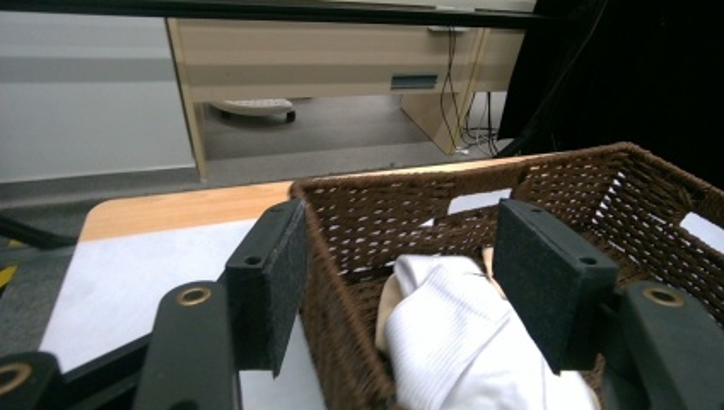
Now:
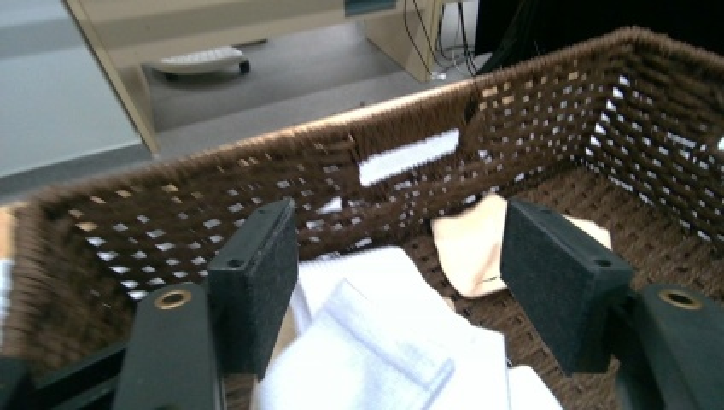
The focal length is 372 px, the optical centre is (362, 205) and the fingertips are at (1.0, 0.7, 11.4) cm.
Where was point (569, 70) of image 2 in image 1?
[585, 163]
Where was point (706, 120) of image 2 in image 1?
[672, 207]
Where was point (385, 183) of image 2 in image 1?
[461, 215]
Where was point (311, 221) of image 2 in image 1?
[414, 230]
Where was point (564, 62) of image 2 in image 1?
[583, 157]
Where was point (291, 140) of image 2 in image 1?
[421, 176]
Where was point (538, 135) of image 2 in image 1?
[561, 202]
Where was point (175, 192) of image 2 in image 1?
[354, 195]
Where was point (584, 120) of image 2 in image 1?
[593, 197]
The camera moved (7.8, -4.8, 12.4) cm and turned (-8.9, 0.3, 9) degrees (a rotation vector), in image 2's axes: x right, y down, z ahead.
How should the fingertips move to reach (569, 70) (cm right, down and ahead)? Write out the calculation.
Same point in image 1: (585, 163)
Lens distortion: small
Without the rotation = (585, 163) rotated by (8.9, -0.3, -9) degrees = (576, 67)
Parallax in x = 576 − 569 = 7 px, too small to triangulate
Estimated depth ≈ 25.9 cm
Right of the camera ≈ 14.6 cm
Down from the camera ≈ -9.5 cm
Offset = (right, down, depth) − fingertips = (14.6, -9.5, 25.9) − (1.0, 0.7, 11.4) = (13.6, -10.2, 14.5) cm
Between the fingers? no
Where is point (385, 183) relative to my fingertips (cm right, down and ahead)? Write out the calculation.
Same point in image 1: (461, 215)
Lens distortion: small
Without the rotation = (461, 215) rotated by (8.9, -0.3, -9) degrees = (456, 142)
Parallax in x = 456 − 385 = 71 px
Pixels from centre = 456 − 362 = 94 px
Depth = (focal length × move right − pixels from centre × move ahead) / parallax = (372 × 7.8 − 94 × 12.4) / 71 = (2901.6 − 1165.6) / 71 = 1736 / 71 = 24.5 cm
Right of the camera = (x − centre x) × depth / focal length = (385 − 362) × 24.5 / 372 = 1.5 cm
Down from the camera = (y − centre y) × depth / focal length = (183 − 205) × 24.5 / 372 = -1.4 cm
Offset = (right, down, depth) − fingertips = (1.5, -1.4, 24.5) − (1.0, 0.7, 11.4) = (0.5, -2.1, 13.1) cm
Between the fingers? no
